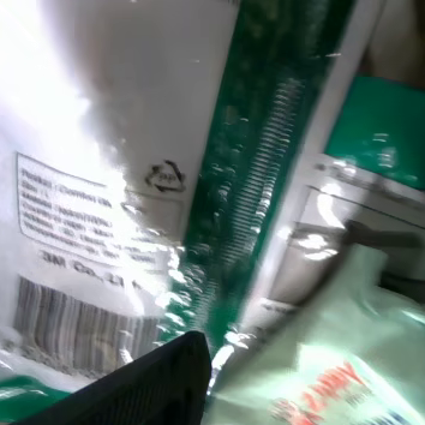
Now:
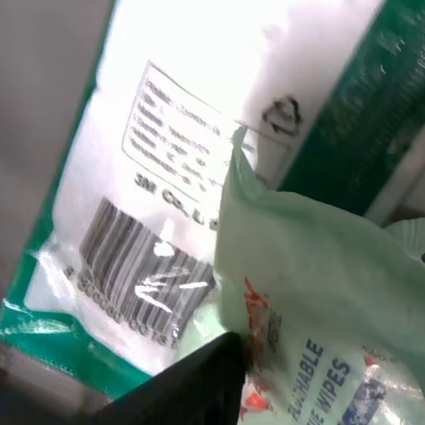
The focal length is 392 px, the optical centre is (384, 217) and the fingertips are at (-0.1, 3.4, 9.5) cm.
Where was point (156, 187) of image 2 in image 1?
[65, 260]
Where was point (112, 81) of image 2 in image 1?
out of view
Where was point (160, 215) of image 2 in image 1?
[77, 283]
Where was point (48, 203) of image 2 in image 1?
out of view
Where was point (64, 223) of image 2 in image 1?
out of view
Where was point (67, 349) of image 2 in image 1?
[33, 405]
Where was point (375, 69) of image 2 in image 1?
[237, 119]
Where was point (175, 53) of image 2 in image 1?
[39, 140]
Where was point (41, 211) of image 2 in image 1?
out of view
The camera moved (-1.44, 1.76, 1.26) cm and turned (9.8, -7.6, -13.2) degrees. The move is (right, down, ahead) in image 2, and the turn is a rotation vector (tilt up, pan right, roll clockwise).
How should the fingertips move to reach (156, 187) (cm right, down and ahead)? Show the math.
In image 1: (65, 260)
Lens distortion: small
Without the rotation = (65, 260) rotated by (-9.8, 7.6, 13.2) degrees = (130, 258)
Shift in y = 258 - 187 = 71 px
Pixels from centre = 258 - 217 = 41 px
Depth = (focal length × move down - pixels from centre × move ahead) / shift = (392 × 1.76 - 41 × 1.26) / 71 = (689.92 - 51.66) / 71 = 638.26 / 71 = 9.0 cm
Right of the camera = (x - centre x) × depth / focal length = (156 - 384) × 9.0 / 392 = -5.2 cm
Down from the camera = (y - centre y) × depth / focal length = (187 - 217) × 9.0 / 392 = -0.7 cm
Offset = (right, down, depth) - fingertips = (-5.2, -0.7, 9.0) - (-0.1, 3.4, 9.5) = (-5.1, -4.1, -0.5) cm
Would the fingertips close on that exact spot? no
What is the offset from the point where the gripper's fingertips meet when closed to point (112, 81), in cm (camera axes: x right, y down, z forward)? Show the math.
In image 1: out of view, so can't triangulate
Depth ≈ 8.4 cm
Right of the camera ≈ -6.0 cm
Down from the camera ≈ -3.0 cm
Offset = (right, down, depth) - fingertips = (-6.0, -3.0, 8.4) - (-0.1, 3.4, 9.5) = (-5.9, -6.4, -1.1) cm
Would the fingertips close on that exact spot? no
